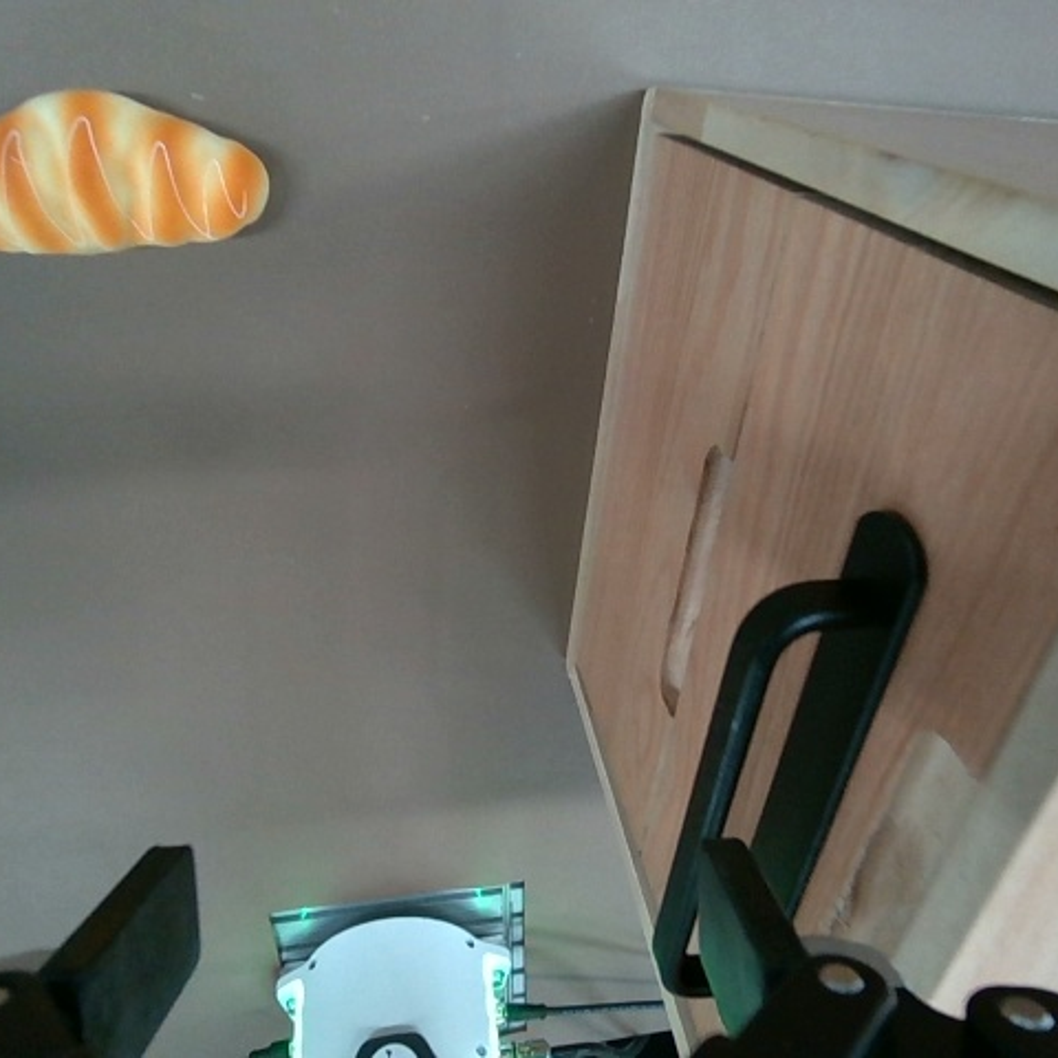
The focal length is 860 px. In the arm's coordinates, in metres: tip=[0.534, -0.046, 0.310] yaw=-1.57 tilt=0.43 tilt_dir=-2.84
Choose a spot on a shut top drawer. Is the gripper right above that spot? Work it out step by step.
Shut top drawer: at (856, 532)
Going straight down, the gripper lands at: (392, 309)
Offset right in the picture: about 0.112 m
Offset up in the picture: about 0.014 m, after correcting for the viewing angle (in raw pixels, the point is below the landing spot)
Picture right, in the arm's axes = (cos(yaw), sin(yaw)) = (cos(-1.57), sin(-1.57)) = (0.001, -1.000)
Picture up, in the arm's axes = (-sin(yaw), cos(yaw)) = (1.000, 0.001)
Move = offset right * picture right + offset up * picture up = 0.112 * (0.001, -1.000) + 0.014 * (1.000, 0.001) = (0.014, -0.112) m
New position = tip + move = (0.534, -0.046) + (0.014, -0.112) = (0.548, -0.158) m
Distance to move = sqrt(0.014^2 + (-0.112)^2) = 0.113 m
Lined up (within 0.02 m)? 0.113 >= 0.02, so no
